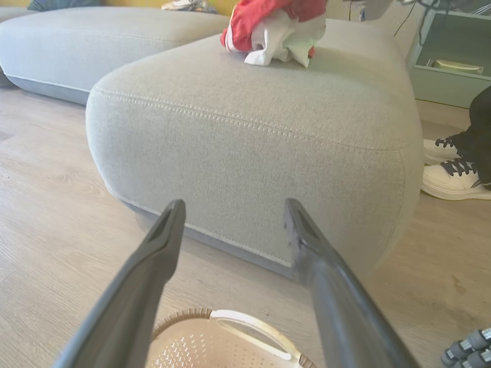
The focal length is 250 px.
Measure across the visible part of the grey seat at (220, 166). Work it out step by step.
Actual size ≈ 55.3 cm
Opposite edges: (104, 182), (422, 139)
Apparent size = √((422 − 104)² + (182 − 139)²) = 321 px
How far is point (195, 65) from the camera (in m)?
0.426
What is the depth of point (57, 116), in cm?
106.2
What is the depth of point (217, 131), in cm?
34.3
